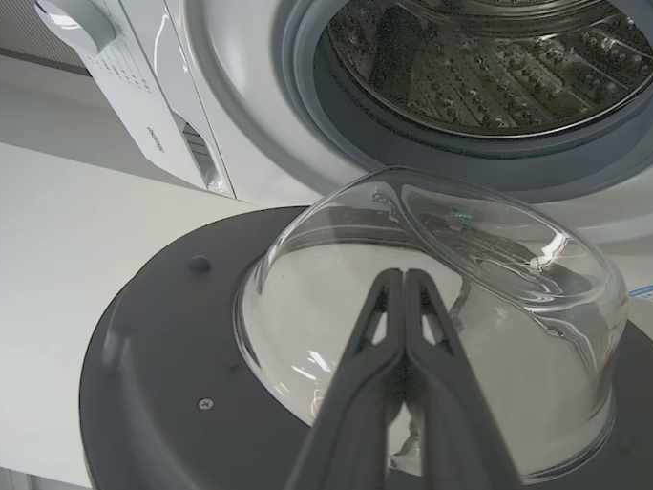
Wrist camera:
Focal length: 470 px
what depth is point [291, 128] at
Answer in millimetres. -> Roughly 458 millimetres.
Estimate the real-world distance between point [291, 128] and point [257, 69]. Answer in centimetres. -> Just about 8.5 centimetres.
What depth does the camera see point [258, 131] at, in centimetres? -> It's about 47.4 centimetres away.
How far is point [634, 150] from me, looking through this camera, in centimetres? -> Around 35.3 centimetres.
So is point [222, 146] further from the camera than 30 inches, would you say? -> No.
